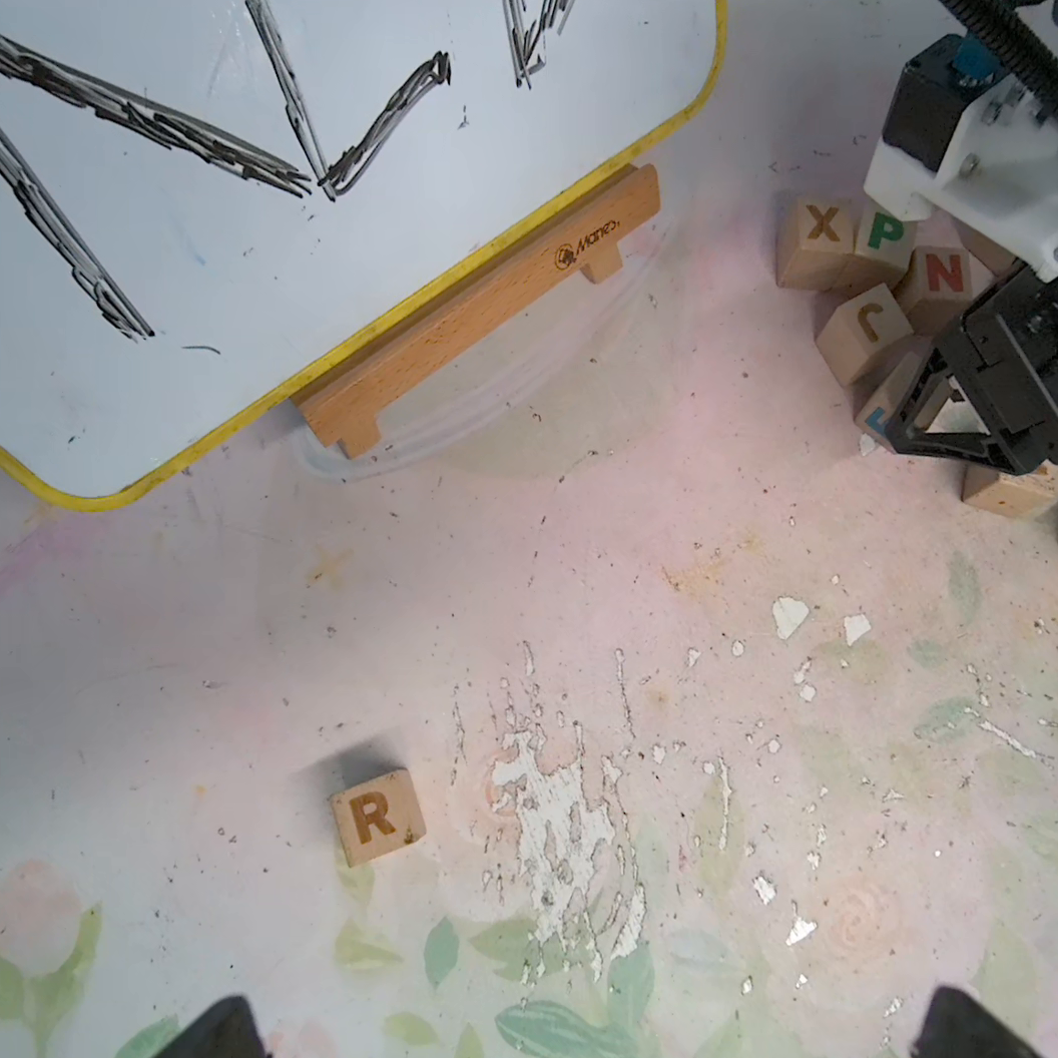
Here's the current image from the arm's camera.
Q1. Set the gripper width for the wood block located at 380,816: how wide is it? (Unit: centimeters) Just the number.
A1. 3.4

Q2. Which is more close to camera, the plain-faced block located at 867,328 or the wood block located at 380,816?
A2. wood block

